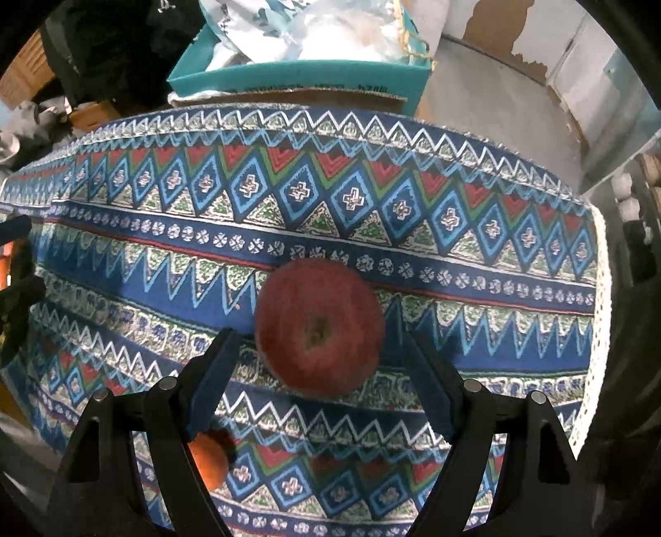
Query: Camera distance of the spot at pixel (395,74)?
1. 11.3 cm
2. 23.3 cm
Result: 2.
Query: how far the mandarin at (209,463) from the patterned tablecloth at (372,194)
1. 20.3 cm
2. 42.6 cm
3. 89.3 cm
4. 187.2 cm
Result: 1.
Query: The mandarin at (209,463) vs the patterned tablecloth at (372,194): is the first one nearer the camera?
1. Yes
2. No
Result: 1.
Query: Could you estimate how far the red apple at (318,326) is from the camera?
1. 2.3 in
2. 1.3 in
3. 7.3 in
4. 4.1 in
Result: 4.
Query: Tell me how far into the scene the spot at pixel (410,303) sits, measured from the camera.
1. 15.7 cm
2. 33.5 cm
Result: 1.
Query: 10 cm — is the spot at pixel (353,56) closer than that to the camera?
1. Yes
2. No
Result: 2.
